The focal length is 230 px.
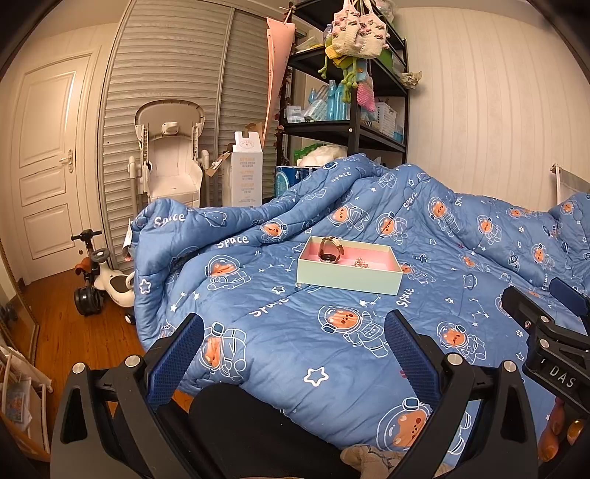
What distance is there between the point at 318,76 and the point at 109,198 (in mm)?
1557

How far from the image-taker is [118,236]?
1.180 meters

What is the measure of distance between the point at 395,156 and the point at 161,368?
1758mm

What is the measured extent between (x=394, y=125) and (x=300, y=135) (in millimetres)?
640

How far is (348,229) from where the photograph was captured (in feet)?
2.036

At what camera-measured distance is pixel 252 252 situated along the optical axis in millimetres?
507

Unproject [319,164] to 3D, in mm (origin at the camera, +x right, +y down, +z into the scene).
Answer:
(111, -377, 968)

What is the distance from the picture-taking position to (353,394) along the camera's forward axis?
0.653ft

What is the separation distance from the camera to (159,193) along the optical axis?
1121 millimetres

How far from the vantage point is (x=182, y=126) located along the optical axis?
1.175m

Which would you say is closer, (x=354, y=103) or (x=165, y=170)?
(x=354, y=103)

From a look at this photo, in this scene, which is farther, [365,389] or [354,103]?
[354,103]

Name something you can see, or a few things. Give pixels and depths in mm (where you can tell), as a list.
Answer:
- folded high chair [168,162]: 1239 mm
- blue astronaut-print quilt [332,331]: 300 mm
- shallow pale green box [349,281]: 407 mm
- white door [43,154]
- watch [330,251]: 549 mm
- tall white carton [246,173]: 767 mm

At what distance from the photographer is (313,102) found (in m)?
1.063

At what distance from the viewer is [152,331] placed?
345 millimetres

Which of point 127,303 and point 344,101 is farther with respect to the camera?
point 127,303

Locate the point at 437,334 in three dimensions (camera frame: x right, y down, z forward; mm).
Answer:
(229, 138, 290)

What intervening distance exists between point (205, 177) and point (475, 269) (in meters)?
1.512
